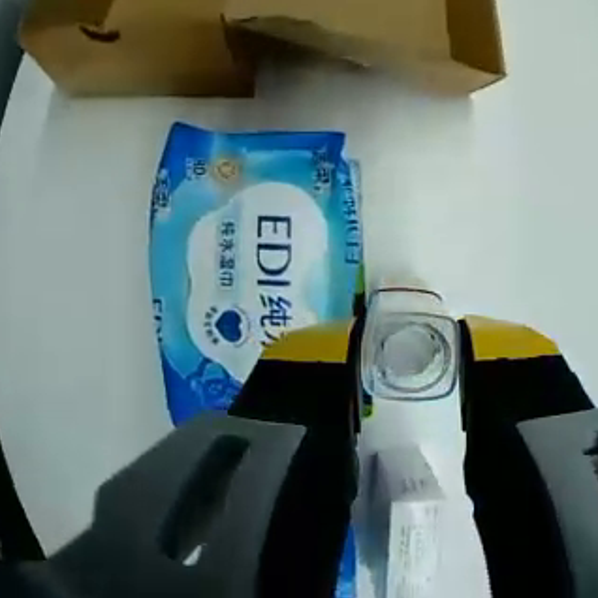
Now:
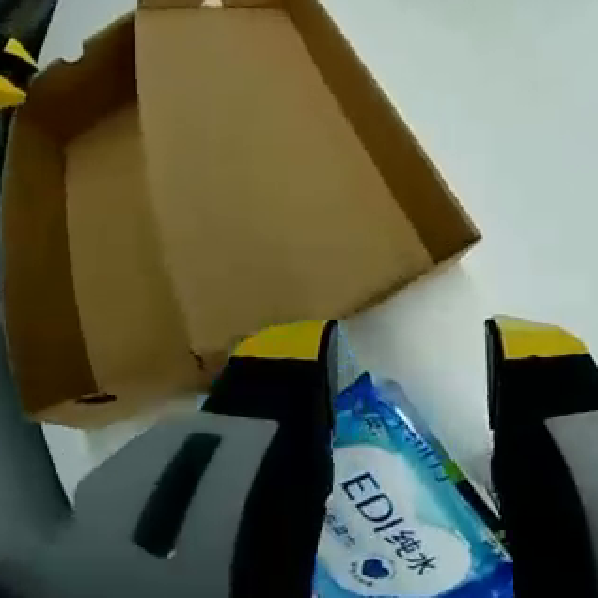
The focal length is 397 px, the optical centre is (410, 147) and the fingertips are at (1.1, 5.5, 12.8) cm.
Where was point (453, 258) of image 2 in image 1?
[470, 81]
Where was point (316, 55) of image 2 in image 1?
out of view
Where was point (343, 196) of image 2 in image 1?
out of view
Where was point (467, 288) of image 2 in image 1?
[466, 121]
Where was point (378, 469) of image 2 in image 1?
[300, 220]
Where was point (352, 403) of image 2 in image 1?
[318, 145]
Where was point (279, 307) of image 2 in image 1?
[315, 11]
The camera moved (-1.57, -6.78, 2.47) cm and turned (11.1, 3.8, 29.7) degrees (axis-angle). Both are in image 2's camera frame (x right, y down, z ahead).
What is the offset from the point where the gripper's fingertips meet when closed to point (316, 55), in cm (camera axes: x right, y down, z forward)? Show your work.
Same point in image 1: out of view, so can't triangulate
Depth by eye ≈ 32.2 cm
Right of the camera ≈ -7.9 cm
Down from the camera ≈ -7.8 cm
From the fingertips = (right, down, depth) - fingertips = (-7.9, -7.8, 32.2) - (1.1, 5.5, 12.8) = (-9.0, -13.3, 19.4) cm
Would closing now pinch that exact spot? no
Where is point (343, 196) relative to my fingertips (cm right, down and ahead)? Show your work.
Same point in image 1: out of view, so can't triangulate
Depth by eye ≈ 24.5 cm
Right of the camera = (x - centre x) · depth / focal length = (343 - 410) · 24.5 / 397 = -4.1 cm
Down from the camera = (y - centre y) · depth / focal length = (196 - 147) · 24.5 / 397 = 3.0 cm
From the fingertips = (right, down, depth) - fingertips = (-4.1, 3.0, 24.5) - (1.1, 5.5, 12.8) = (-5.2, -2.5, 11.7) cm
Would closing now pinch that exact spot? no
